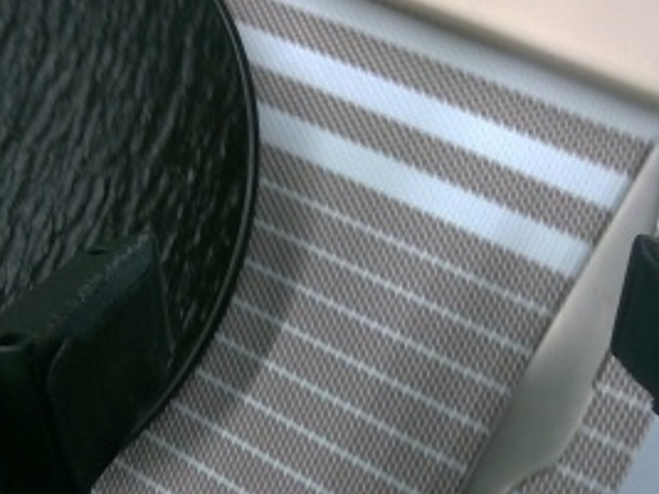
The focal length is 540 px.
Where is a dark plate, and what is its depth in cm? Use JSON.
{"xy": [16, 134], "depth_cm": 17.6}
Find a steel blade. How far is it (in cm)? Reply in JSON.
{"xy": [571, 356], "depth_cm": 15.0}
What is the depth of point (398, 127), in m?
0.166
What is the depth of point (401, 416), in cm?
15.6
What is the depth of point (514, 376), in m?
0.152
